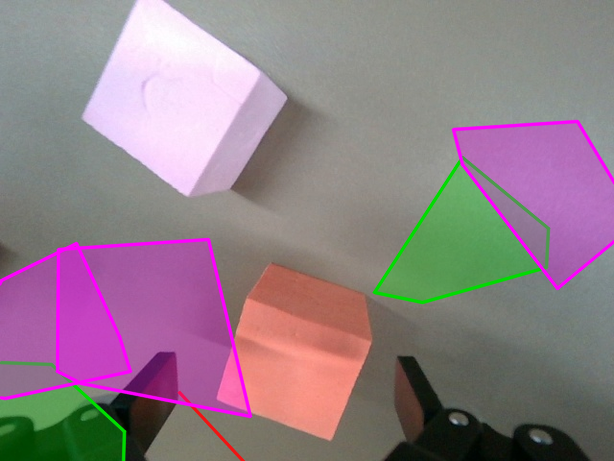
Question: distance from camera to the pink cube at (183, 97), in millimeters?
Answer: Depth: 158 mm.

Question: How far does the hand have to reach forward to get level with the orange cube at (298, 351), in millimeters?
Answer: 12 mm forward.

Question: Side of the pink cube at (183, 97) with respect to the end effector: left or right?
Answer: For the pink cube at (183, 97), it's left.

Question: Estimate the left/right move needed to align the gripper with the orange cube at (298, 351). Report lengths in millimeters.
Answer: Roughly 5 mm to the right for the orange cube at (298, 351).

